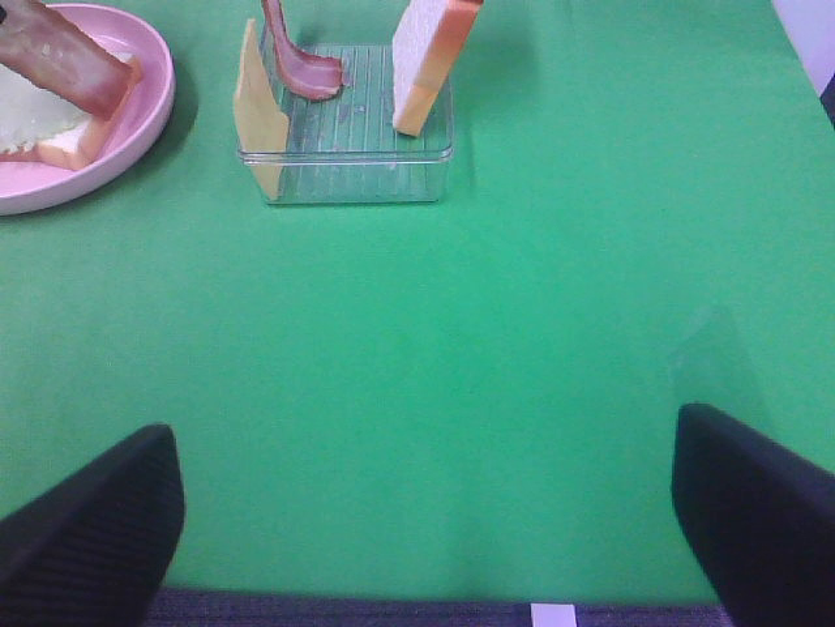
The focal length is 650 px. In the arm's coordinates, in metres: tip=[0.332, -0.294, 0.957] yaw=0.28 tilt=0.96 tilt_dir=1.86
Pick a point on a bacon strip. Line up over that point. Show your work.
Bacon strip: pixel (45, 46)
Where the gripper would land: (414, 624)
Error right in the image ≈ -0.232 m
Error up in the image ≈ 0.323 m
Image right, in the arm's axes = (cos(yaw), sin(yaw)) = (cos(0.28), sin(0.28)) = (0.961, 0.276)
Image up, in the arm's axes = (-sin(yaw), cos(yaw)) = (-0.276, 0.961)
Move = error right * image right + error up * image up = -0.232 * (0.961, 0.276) + 0.323 * (-0.276, 0.961) = (-0.312, 0.246) m
Target = tip + move = (0.332, -0.294) + (-0.312, 0.246) = (0.020, -0.048) m
Length of the move = sqrt((-0.312)^2 + 0.246^2) = 0.397 m
Lined up before the move (within 0.02 m)? 0.397 >= 0.02, so no
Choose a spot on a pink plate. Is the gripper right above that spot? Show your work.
Pink plate: pixel (30, 186)
Where the gripper would land: (414, 624)
Error right in the image ≈ -0.253 m
Error up in the image ≈ 0.264 m
Image right, in the arm's axes = (cos(yaw), sin(yaw)) = (cos(0.28), sin(0.28)) = (0.961, 0.276)
Image up, in the arm's axes = (-sin(yaw), cos(yaw)) = (-0.276, 0.961)
Move = error right * image right + error up * image up = -0.253 * (0.961, 0.276) + 0.264 * (-0.276, 0.961) = (-0.316, 0.184) m
Target = tip + move = (0.332, -0.294) + (-0.316, 0.184) = (0.016, -0.110) m
Length of the move = sqrt((-0.316)^2 + 0.184^2) = 0.366 m
Lined up (within 0.02 m)? 0.366 >= 0.02, so no
